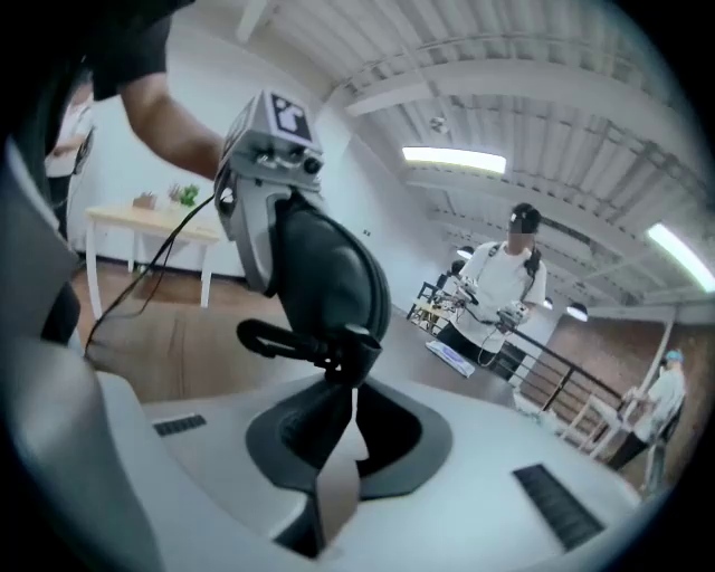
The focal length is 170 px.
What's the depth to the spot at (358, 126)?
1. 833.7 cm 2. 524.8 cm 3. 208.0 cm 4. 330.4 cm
3. 208.0 cm
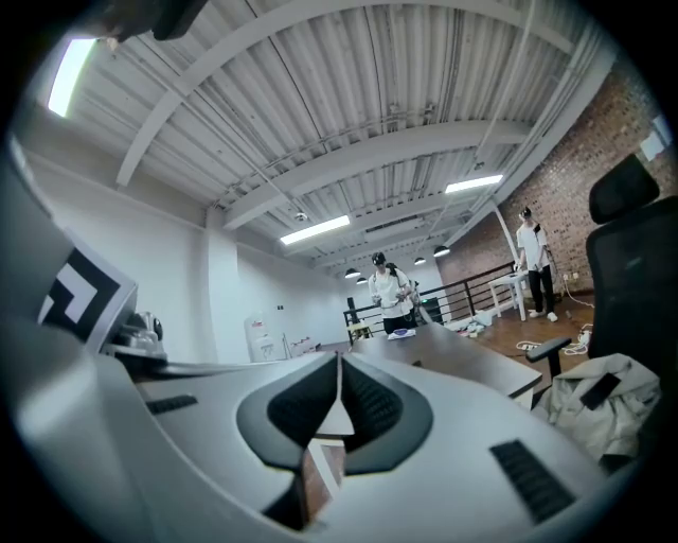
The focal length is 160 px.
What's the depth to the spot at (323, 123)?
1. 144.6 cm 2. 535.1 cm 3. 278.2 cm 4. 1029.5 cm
1. 144.6 cm
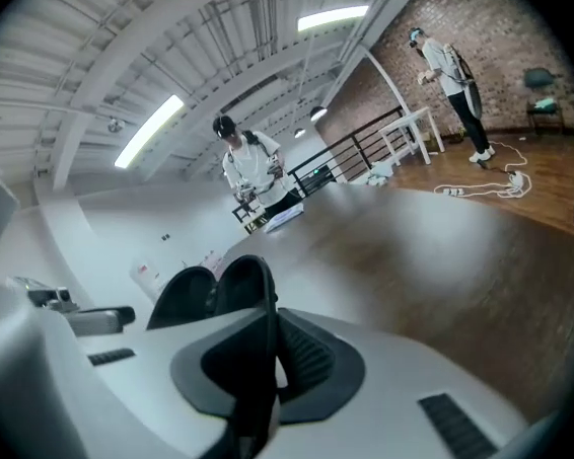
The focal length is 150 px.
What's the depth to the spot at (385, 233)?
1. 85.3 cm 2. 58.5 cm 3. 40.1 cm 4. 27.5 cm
4. 27.5 cm
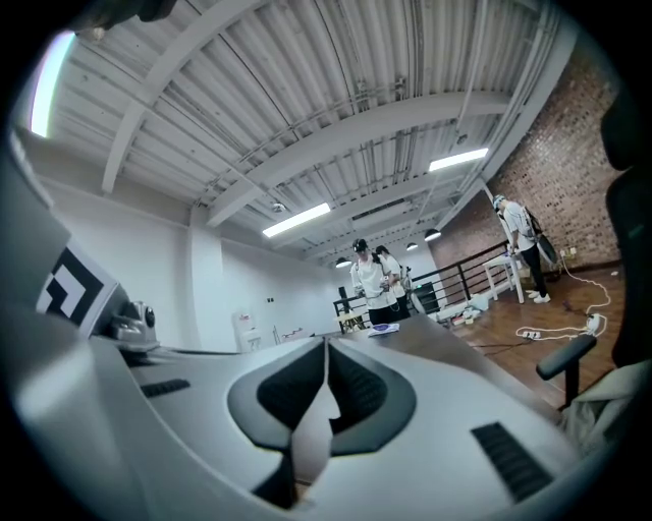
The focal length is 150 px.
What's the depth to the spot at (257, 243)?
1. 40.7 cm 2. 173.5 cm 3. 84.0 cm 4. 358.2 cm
4. 358.2 cm
